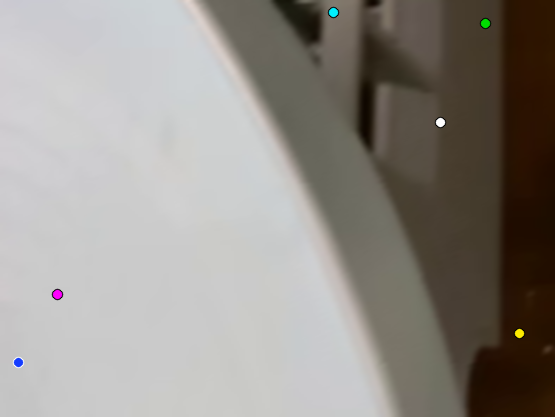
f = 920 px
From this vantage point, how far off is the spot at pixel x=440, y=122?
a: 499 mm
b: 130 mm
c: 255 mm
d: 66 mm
c
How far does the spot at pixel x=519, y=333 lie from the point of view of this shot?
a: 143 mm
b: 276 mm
b
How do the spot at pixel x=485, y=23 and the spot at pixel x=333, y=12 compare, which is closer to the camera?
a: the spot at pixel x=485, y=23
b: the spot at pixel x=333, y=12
b
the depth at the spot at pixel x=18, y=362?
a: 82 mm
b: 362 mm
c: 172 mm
c
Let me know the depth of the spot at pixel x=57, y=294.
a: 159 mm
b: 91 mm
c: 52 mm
a
